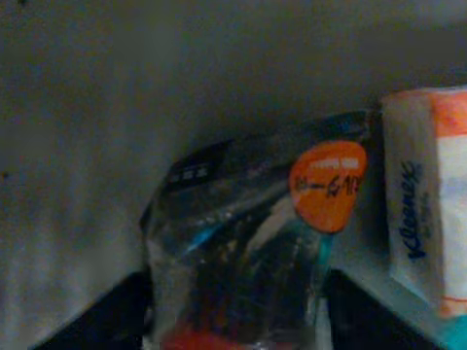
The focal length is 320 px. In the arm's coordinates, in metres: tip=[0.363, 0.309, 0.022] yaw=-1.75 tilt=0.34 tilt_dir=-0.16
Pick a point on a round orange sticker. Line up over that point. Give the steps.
Round orange sticker: at (327, 185)
Spot straight below the gripper: (234, 287)
Error right in the image: about 0.020 m
Error up in the image: about 0.035 m
Image right, in the arm's axes = (cos(yaw), sin(yaw)) = (cos(-1.75), sin(-1.75)) = (-0.178, -0.984)
Image up, in the arm's axes = (-sin(yaw), cos(yaw)) = (0.984, -0.178)
Move = error right * image right + error up * image up = 0.020 * (-0.178, -0.984) + 0.035 * (0.984, -0.178) = (0.031, -0.026) m
Target = tip + move = (0.363, 0.309) + (0.031, -0.026) = (0.394, 0.283) m
Length of the move = sqrt(0.031^2 + (-0.026)^2) = 0.040 m
Lined up before the move (within 0.02 m)? 0.040 >= 0.02, so no
